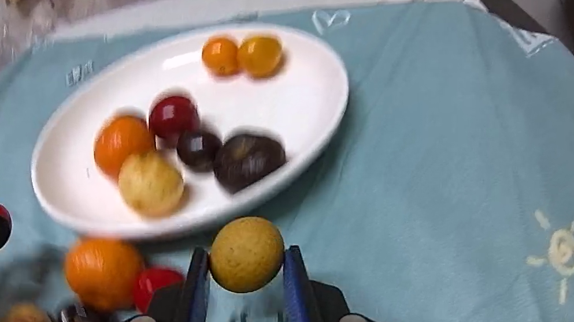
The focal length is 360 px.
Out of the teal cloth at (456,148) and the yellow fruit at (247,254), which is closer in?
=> yellow fruit
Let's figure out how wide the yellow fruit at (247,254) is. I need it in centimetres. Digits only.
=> 2.5
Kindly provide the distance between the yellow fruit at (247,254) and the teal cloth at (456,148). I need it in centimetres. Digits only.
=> 15.1
